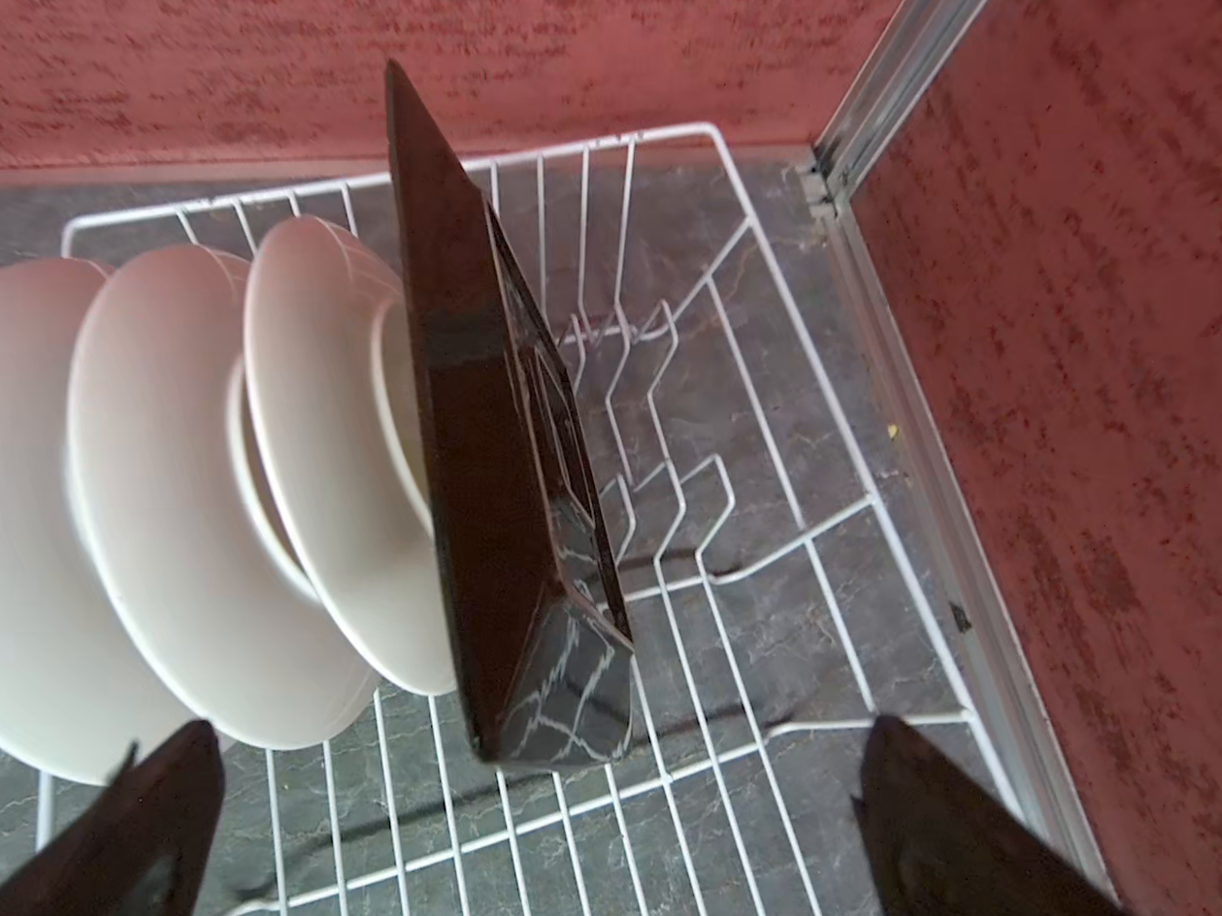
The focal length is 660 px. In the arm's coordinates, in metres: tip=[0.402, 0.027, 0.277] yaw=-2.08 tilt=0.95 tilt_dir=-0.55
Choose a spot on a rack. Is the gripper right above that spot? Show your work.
Rack: at (557, 825)
Spot straight below the gripper: (512, 762)
Gap right in the picture ≈ 0.031 m
Gap up in the picture ≈ -0.026 m
Picture right, in the arm's axes = (cos(yaw), sin(yaw)) = (cos(-2.08), sin(-2.08)) = (-0.487, -0.873)
Picture up, in the arm's axes = (-sin(yaw), cos(yaw)) = (0.873, -0.487)
Move = gap right · picture right + gap up · picture up = 0.031 · (-0.487, -0.873) + (-0.026) · (0.873, -0.487) = (-0.038, -0.014) m
Target = tip + move = (0.402, 0.027) + (-0.038, -0.014) = (0.364, 0.013) m
Distance to move = √((-0.038)² + (-0.014)²) = 0.040 m
Lined up (within 0.02 m)? 0.040 ≥ 0.02, so no
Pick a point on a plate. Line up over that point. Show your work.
Plate: at (234, 635)
Spot straight below the gripper: (512, 762)
Gap right in the picture ≈ -0.084 m
Gap up in the picture ≈ 0.033 m
Picture right, in the arm's axes = (cos(yaw), sin(yaw)) = (cos(-2.08), sin(-2.08)) = (-0.487, -0.873)
Picture up, in the arm's axes = (-sin(yaw), cos(yaw)) = (0.873, -0.487)
Move = gap right · picture right + gap up · picture up = -0.084 · (-0.487, -0.873) + 0.033 · (0.873, -0.487) = (0.070, 0.057) m
Target = tip + move = (0.402, 0.027) + (0.070, 0.057) = (0.472, 0.084) m
Distance to move = √(0.070² + 0.057²) = 0.090 m
Already lined up (within 0.02 m)? 0.090 ≥ 0.02, so no
